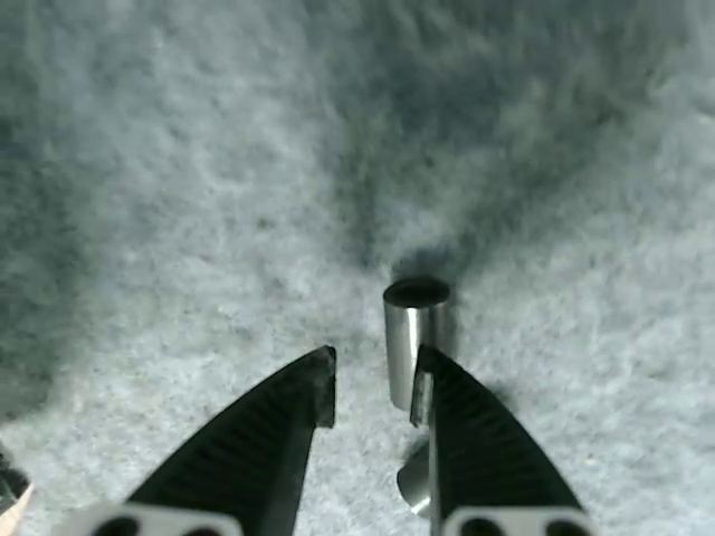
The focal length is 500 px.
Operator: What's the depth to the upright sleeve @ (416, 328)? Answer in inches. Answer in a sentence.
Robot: The depth is 5.2 in.
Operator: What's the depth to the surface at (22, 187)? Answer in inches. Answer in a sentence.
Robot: The depth is 4.9 in.
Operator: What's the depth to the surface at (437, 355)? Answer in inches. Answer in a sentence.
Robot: The depth is 5.1 in.
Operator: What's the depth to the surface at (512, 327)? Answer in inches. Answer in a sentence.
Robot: The depth is 5.8 in.
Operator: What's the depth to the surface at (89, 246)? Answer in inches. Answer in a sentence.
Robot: The depth is 5.1 in.
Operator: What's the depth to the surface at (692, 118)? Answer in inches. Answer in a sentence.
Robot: The depth is 5.0 in.
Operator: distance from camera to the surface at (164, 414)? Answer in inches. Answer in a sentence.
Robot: That's 6.0 in.
